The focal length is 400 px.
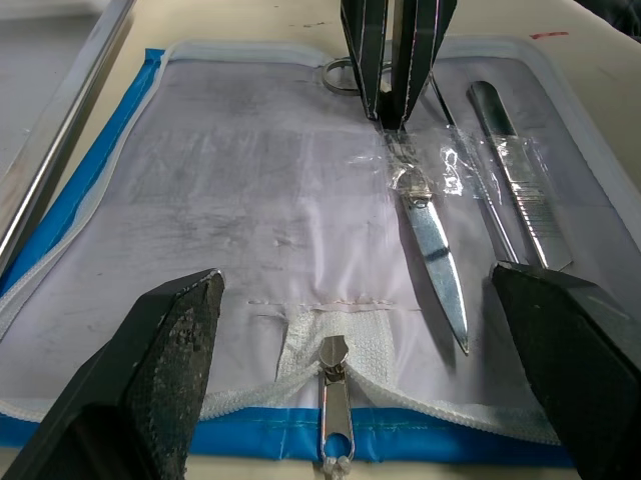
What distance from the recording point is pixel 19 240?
4.42 inches

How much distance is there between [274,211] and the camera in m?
0.113

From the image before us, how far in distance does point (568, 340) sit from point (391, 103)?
0.103m

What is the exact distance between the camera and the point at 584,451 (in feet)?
0.212

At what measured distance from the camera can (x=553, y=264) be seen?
0.327ft

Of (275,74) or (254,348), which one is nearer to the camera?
(254,348)

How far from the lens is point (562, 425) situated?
6.9 cm

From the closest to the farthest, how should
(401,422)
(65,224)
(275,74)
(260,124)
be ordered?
1. (401,422)
2. (65,224)
3. (260,124)
4. (275,74)

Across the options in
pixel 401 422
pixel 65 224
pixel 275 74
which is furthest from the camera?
pixel 275 74

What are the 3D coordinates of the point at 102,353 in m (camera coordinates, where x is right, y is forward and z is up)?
(-0.034, 0.060, -0.018)

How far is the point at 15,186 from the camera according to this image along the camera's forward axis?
0.437 feet

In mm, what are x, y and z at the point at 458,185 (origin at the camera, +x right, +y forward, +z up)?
(42, 118, 16)

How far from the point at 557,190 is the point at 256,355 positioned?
3.85 inches

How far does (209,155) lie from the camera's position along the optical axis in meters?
0.131

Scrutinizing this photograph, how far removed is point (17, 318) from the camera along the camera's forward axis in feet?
0.309

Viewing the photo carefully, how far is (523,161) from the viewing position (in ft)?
0.407

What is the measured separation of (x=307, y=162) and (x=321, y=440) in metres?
0.082

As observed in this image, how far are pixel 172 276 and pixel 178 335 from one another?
0.033 meters

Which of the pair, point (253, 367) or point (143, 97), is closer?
point (253, 367)

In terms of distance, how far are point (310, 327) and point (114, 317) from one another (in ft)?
0.155

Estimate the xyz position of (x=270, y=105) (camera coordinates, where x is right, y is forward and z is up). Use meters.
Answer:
(-0.019, 0.151, 0.052)

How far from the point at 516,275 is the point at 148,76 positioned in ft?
0.545

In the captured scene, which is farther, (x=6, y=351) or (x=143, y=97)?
(x=143, y=97)
